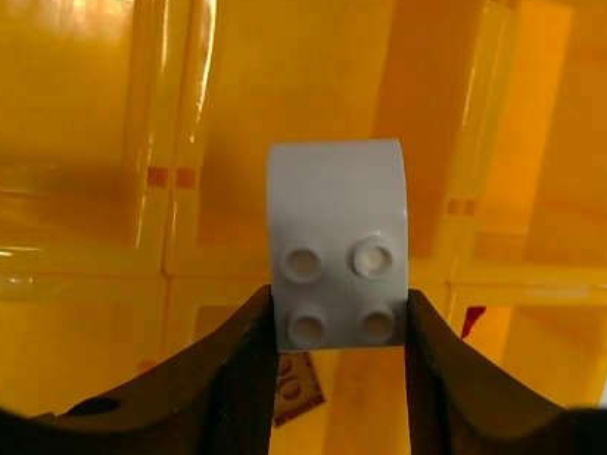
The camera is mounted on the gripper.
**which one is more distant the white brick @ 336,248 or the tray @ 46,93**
The tray is the farther one.

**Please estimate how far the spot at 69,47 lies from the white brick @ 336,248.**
Straight line: 17.3 centimeters.

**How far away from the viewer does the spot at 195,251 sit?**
I'd estimate 20.9 centimeters.

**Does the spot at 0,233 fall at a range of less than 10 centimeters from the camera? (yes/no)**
No.

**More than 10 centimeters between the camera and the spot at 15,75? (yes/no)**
Yes.

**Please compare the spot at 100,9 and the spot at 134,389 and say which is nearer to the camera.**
The spot at 134,389, by the look of it.

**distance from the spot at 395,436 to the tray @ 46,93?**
Best guess: 21.2 centimeters.

